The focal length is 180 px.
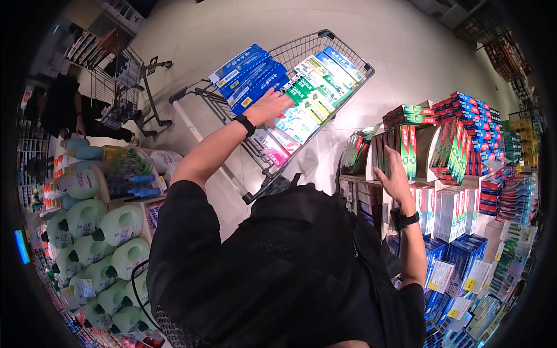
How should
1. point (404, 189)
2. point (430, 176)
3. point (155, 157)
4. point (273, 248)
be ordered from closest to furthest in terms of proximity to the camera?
1. point (273, 248)
2. point (404, 189)
3. point (430, 176)
4. point (155, 157)

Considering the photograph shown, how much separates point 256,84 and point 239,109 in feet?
0.354

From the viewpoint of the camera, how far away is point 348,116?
156.3 centimetres

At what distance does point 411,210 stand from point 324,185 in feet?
3.712

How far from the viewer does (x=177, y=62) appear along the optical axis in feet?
4.957

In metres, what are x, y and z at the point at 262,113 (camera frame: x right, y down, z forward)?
(-0.049, -0.160, 0.464)

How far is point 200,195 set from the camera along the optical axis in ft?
0.955

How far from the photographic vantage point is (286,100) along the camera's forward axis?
0.535m

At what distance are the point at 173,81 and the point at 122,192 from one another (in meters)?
1.398

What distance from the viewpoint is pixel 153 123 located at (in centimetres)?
154.7

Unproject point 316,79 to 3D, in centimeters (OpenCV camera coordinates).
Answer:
(15.9, -41.2, 69.9)

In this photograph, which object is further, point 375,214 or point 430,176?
point 375,214

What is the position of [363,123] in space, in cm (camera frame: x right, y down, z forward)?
(84.8, -49.7, 161.9)

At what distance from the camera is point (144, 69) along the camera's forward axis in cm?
109.8

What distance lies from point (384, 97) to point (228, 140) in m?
1.853

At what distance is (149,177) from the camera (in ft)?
2.851

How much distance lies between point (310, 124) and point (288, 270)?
0.498 meters

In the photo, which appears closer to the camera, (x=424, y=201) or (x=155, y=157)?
(x=424, y=201)

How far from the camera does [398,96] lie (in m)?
1.519

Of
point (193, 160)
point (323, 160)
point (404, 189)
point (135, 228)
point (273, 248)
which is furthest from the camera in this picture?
point (323, 160)

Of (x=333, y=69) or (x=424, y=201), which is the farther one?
(x=333, y=69)

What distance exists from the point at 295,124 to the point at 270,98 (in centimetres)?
12.6

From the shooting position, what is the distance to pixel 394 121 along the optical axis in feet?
2.535
